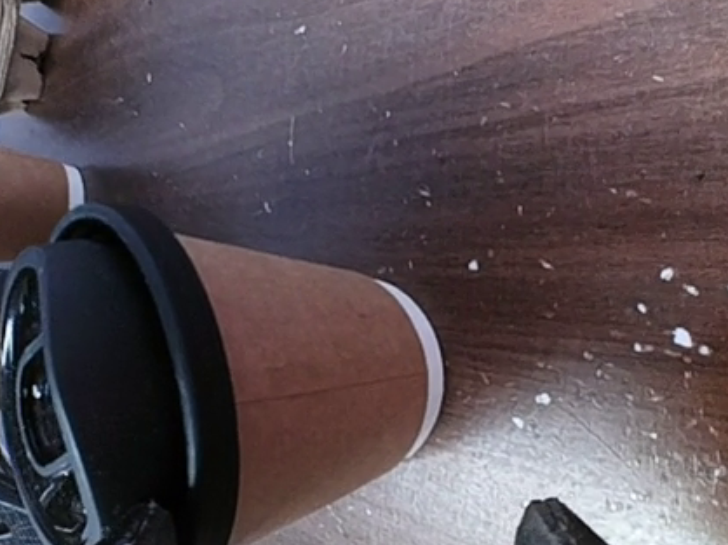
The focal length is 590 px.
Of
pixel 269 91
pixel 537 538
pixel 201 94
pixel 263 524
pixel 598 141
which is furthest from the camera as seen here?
pixel 201 94

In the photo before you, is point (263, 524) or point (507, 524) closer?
point (263, 524)

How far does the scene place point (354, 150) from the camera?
7.65 inches

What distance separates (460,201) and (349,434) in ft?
0.243

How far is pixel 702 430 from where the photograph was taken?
4.76 inches

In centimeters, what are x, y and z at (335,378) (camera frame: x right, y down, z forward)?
(-0.6, 2.3, 12.8)

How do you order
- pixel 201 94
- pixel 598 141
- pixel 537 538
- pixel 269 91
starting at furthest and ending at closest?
pixel 201 94 > pixel 269 91 > pixel 598 141 > pixel 537 538

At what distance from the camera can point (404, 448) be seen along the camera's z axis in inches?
6.32

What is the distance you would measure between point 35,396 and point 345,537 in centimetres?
12.4

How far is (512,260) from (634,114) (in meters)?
0.050

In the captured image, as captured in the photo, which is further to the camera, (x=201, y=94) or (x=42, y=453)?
(x=201, y=94)

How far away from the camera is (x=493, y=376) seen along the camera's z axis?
159 millimetres

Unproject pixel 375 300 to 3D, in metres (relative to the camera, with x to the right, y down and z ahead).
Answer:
(0.003, 0.007, 0.158)

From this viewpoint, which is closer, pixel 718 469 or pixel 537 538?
pixel 537 538

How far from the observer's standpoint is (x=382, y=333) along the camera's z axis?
149 mm

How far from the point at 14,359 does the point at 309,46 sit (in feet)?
0.502

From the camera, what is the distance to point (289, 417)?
11.3cm

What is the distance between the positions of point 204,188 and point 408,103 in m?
0.112

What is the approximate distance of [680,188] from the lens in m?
0.126

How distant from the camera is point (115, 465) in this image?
0.087 metres

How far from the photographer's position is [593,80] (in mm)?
140

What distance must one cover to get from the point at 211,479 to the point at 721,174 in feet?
0.410

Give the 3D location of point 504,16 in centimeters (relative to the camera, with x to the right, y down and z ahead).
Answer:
(4.1, -7.3, 15.7)
